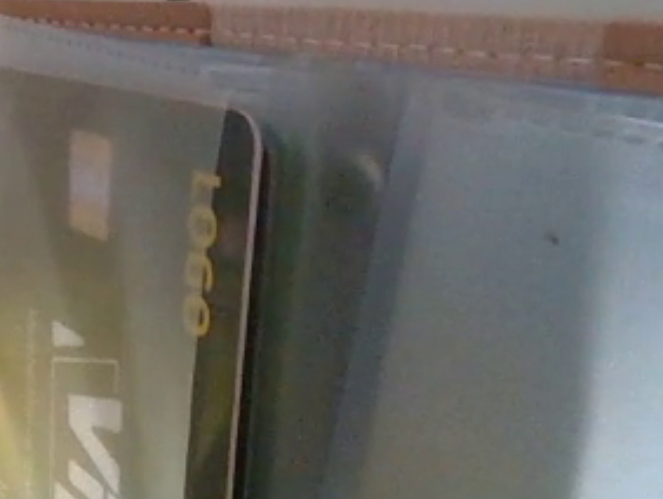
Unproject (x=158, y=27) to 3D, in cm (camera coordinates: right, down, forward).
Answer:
(-2.0, -2.6, 10.8)

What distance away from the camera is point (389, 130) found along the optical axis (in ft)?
0.291

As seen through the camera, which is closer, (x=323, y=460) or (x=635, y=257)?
(x=635, y=257)

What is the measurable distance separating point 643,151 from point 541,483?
3.0 centimetres

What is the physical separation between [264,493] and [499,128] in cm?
4.9

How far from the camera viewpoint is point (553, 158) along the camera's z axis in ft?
0.266

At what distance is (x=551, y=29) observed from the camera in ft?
0.259

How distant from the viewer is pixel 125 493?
11.1cm

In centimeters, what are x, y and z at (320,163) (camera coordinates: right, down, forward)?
(-0.1, -0.8, 9.3)

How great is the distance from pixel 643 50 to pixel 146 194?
5.3 cm

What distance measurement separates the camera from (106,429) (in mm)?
112

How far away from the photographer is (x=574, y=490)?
0.278 feet

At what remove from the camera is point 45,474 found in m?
0.124

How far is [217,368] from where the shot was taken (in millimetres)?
98

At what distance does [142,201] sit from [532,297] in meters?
0.044

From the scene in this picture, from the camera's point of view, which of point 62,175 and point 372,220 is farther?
point 62,175

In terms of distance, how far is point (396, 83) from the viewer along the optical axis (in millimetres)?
88

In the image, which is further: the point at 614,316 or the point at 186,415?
the point at 186,415

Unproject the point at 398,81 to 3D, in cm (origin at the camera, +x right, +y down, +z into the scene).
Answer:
(0.6, -1.5, 8.8)

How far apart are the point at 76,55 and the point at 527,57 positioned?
0.057m

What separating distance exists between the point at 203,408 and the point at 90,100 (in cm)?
4.0
